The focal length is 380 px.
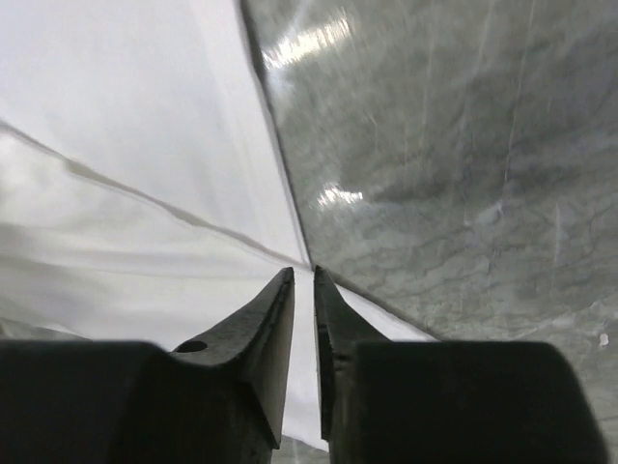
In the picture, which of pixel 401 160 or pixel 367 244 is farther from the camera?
pixel 367 244

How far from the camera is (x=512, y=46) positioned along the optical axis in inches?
5.01

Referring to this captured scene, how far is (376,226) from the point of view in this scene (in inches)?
7.04

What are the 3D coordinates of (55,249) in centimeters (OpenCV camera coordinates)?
(-18.5, 1.4, 26.6)

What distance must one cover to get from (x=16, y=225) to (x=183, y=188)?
156mm

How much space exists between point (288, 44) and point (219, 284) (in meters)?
0.143

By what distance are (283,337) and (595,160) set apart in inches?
5.03

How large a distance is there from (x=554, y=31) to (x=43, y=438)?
0.516ft

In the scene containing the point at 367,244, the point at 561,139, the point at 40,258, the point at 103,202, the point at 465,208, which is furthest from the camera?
the point at 40,258

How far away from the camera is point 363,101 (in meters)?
0.151

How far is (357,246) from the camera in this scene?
18.8cm

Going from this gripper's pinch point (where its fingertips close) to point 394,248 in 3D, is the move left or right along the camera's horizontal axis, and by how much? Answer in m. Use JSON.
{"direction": "right", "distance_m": 0.043}

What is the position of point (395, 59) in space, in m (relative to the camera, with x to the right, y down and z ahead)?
(0.029, -0.063, 0.140)

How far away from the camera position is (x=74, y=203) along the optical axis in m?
0.235

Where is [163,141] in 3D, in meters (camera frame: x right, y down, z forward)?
(-0.077, -0.045, 0.190)

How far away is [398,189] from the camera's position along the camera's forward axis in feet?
0.545

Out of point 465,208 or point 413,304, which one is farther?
point 413,304

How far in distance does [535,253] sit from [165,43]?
0.184 meters

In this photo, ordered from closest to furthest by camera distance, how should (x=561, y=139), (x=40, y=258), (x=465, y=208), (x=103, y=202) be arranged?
(x=561, y=139) → (x=465, y=208) → (x=103, y=202) → (x=40, y=258)

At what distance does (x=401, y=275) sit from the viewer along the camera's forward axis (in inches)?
7.43

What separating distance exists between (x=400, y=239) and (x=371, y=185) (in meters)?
0.030

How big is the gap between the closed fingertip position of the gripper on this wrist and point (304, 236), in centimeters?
4.8

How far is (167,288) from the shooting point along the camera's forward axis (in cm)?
24.9

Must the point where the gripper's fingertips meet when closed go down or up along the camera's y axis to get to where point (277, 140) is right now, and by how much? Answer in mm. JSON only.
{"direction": "up", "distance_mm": 59}

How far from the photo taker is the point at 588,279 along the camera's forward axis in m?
0.161

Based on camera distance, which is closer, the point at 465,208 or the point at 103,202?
the point at 465,208

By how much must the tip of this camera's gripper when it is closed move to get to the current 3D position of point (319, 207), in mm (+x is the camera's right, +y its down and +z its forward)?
(6, -29, 34)
